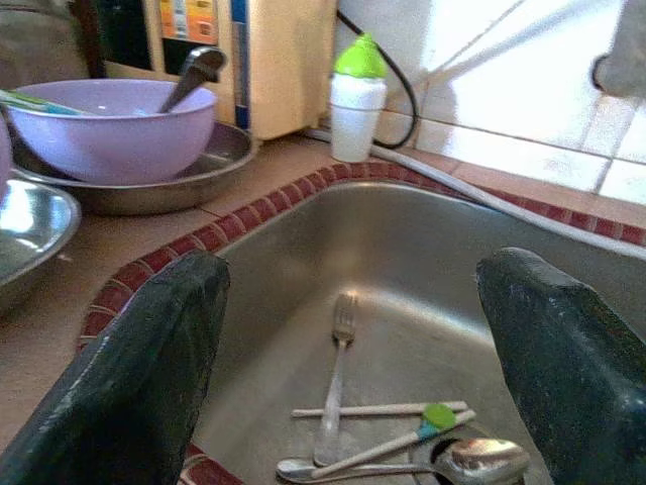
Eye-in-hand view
Which is nearer to the camera, would you say: the fork seen at <337, 378> or the point at <237, 444>? Tell me briefly.
=> It looks like the point at <237, 444> is nearer.
The spoon seen at <454, 461> — depth? Tell me briefly.
=> I'd say 313 mm.
Find the distance between the fork seen at <337, 378> and the spoon seen at <454, 461>. Tell me briefly.
=> Looks like 114 mm.
Tell me the distance from the viewpoint to the point at <33, 138>. Tell me briefly.
=> Around 255 mm.
Which one is more distant from the lens: the point at <643, 301> or the point at <513, 36>? Tell me briefly.
=> The point at <513, 36>, it's more distant.
What's the 3D distance the point at <159, 106> to the point at <569, 344>? Tell me briefly.
=> About 362 mm, straight-line.
Let me know the depth of the point at <569, 344>. Tell me briefly.
=> 66 mm from the camera.
Tell me: the point at <159, 106> or the point at <589, 330>, which is nearer the camera? Tell me briefly.
=> The point at <589, 330>, it seems.
